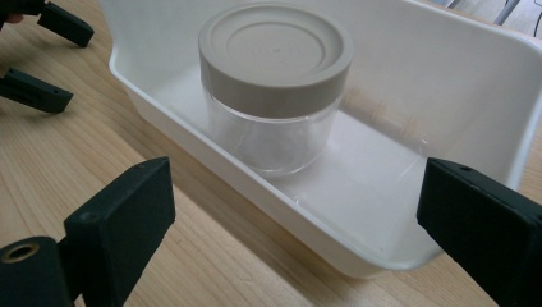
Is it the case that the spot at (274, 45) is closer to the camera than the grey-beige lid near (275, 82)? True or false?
False
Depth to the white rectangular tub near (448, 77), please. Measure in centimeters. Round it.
About 18 cm
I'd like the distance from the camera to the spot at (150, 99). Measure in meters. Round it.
About 0.17 m
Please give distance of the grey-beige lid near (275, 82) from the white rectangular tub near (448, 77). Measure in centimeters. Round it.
About 13 cm
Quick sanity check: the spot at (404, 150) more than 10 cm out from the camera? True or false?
True
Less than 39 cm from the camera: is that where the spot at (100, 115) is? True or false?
True
